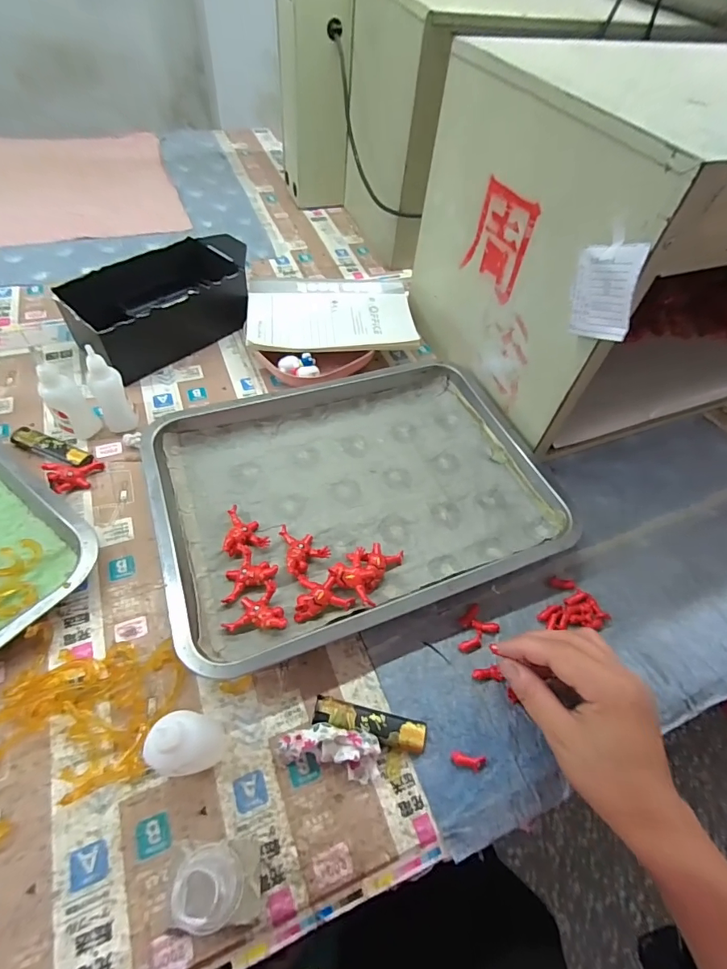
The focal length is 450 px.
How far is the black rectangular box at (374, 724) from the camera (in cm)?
31.7
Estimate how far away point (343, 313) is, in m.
0.537
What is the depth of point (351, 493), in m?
0.392
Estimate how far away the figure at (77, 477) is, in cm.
41.0
